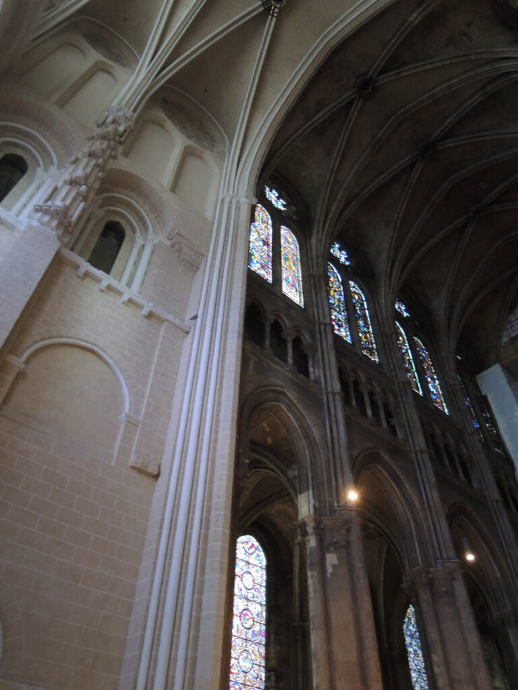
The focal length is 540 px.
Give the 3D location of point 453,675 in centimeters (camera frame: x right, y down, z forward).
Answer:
(311, 528, 859)

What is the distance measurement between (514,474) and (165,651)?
45.8 feet

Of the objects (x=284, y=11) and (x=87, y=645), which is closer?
(x=87, y=645)

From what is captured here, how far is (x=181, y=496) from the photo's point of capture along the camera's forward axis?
6.23 m

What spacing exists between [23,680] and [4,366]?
3.06 m

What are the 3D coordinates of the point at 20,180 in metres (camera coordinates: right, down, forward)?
(-3.62, -2.50, 8.16)

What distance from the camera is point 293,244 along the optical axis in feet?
46.2

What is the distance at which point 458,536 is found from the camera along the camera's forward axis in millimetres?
12422

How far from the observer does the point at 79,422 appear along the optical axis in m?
6.35

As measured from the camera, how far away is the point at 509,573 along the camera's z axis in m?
11.9

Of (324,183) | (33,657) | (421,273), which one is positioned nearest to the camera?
(33,657)

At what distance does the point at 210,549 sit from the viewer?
5.83 metres

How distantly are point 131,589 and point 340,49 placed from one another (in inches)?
525

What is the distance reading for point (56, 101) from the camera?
9234mm

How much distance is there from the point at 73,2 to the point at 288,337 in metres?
7.82

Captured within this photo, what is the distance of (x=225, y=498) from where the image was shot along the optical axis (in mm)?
6227

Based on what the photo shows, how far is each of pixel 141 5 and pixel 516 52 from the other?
9.09 m

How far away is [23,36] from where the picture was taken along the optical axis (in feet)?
28.5

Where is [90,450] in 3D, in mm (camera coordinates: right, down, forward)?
(-1953, 1220, 6223)

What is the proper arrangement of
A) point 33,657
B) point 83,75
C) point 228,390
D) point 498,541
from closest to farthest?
point 33,657
point 228,390
point 83,75
point 498,541

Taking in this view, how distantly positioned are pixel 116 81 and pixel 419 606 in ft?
38.0

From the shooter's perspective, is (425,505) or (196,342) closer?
(196,342)

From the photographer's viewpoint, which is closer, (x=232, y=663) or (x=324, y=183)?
(x=232, y=663)
